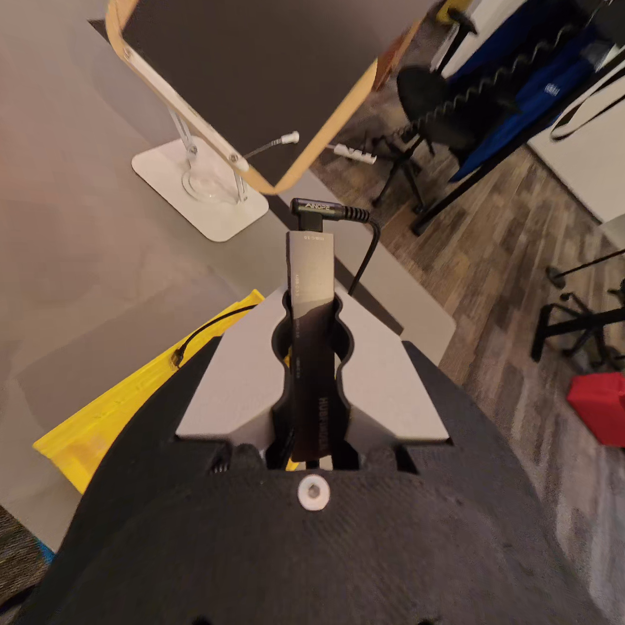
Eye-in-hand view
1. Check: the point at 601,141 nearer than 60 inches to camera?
No
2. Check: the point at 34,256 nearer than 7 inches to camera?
No
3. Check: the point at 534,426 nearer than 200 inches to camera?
Yes
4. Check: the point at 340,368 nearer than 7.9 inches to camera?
Yes
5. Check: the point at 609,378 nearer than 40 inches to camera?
No
